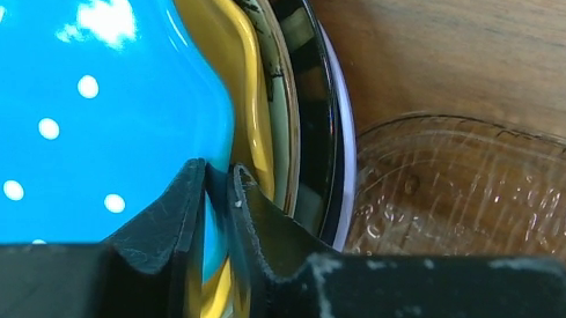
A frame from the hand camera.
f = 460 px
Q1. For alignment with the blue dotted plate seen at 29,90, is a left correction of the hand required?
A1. yes

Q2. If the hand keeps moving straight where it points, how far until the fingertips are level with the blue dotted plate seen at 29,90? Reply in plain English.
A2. About 0.026 metres.

